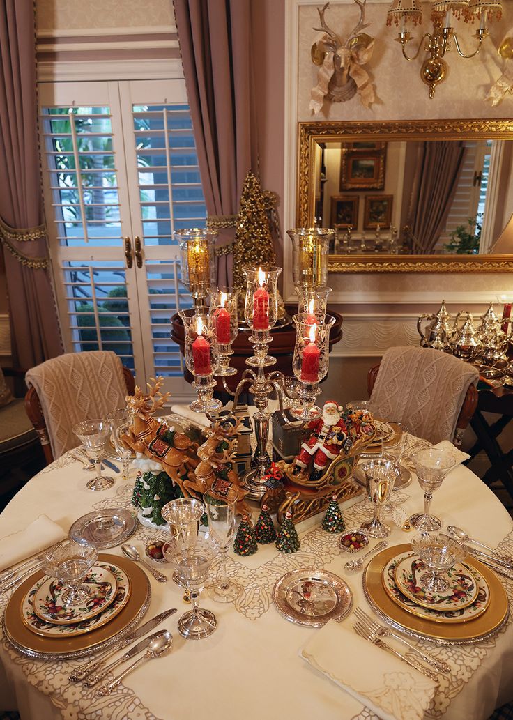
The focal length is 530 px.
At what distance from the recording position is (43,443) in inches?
78.5

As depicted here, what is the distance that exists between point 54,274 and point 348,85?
199 centimetres

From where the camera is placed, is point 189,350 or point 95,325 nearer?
point 189,350

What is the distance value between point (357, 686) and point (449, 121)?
106 inches

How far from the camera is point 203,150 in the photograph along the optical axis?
2.86 meters

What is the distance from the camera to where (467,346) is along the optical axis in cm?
262

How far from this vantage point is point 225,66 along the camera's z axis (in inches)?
106

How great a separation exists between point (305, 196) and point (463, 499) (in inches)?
76.5

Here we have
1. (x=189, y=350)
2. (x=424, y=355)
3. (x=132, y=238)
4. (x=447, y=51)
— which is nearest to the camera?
(x=189, y=350)

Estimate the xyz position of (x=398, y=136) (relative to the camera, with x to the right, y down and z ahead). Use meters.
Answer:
(0.74, -1.17, 2.79)

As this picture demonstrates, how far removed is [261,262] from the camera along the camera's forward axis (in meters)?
2.84

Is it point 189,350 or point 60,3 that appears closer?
point 189,350

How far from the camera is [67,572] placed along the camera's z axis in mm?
1138

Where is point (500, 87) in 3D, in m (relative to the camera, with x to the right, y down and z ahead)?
(1.22, -1.36, 2.67)

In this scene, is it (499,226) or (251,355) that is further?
(499,226)

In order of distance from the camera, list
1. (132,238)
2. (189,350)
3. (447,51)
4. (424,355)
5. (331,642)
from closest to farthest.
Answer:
(331,642) → (189,350) → (424,355) → (447,51) → (132,238)

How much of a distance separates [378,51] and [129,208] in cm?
157

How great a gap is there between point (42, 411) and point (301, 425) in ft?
3.45

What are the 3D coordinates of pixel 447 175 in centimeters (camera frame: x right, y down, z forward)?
(102, -99, 287)

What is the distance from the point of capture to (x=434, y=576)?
1.16 meters

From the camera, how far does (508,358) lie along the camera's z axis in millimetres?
2625

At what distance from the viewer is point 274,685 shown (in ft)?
3.12

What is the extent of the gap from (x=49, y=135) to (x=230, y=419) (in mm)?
2347
